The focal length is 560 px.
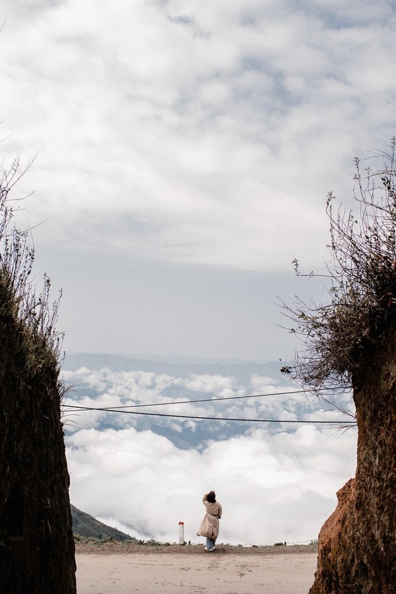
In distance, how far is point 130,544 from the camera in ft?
58.2

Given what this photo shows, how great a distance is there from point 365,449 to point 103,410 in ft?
46.5

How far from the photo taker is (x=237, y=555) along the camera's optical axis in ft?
52.5

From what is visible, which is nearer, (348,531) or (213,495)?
(348,531)

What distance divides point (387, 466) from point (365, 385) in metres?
1.10

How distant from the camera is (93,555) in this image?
15766mm

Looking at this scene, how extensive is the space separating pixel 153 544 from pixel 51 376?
12.3 meters

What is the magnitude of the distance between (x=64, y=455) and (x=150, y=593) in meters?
4.79

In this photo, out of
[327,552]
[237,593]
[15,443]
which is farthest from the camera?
[237,593]

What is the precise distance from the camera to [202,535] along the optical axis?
52.9 feet

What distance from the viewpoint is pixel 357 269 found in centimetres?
645

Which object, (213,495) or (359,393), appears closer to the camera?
(359,393)

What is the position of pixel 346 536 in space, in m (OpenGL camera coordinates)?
(1.79, -2.88, -6.74)

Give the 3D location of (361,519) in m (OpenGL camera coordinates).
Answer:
(1.87, -2.54, -6.40)

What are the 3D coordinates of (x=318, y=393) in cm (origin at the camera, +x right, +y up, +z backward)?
(166, -133, -770)

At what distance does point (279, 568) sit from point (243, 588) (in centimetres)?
262

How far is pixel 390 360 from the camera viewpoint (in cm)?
619

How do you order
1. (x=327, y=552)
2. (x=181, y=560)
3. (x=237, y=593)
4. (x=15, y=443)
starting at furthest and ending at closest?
1. (x=181, y=560)
2. (x=237, y=593)
3. (x=327, y=552)
4. (x=15, y=443)

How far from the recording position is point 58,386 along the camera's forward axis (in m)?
8.25

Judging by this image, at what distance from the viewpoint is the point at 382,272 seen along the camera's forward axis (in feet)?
20.5

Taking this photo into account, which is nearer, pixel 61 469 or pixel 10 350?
pixel 10 350

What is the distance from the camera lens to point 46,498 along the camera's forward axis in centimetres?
690

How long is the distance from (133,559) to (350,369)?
36.0 feet
